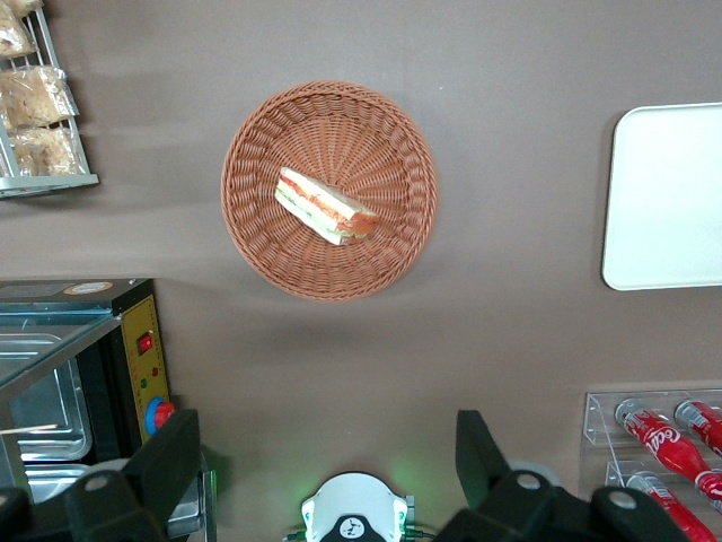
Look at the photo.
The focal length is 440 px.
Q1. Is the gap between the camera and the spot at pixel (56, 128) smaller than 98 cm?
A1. Yes.

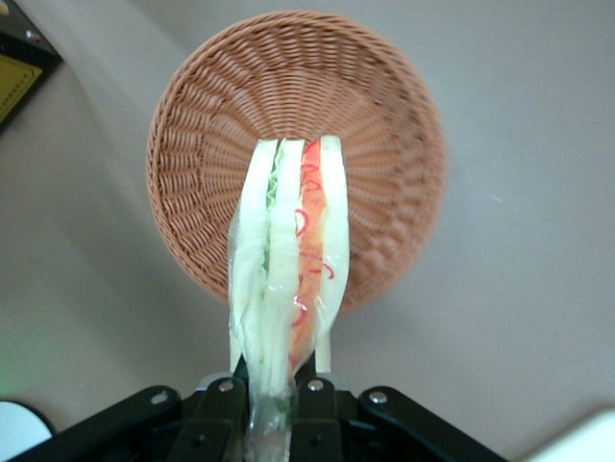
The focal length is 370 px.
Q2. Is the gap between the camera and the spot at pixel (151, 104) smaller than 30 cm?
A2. No.

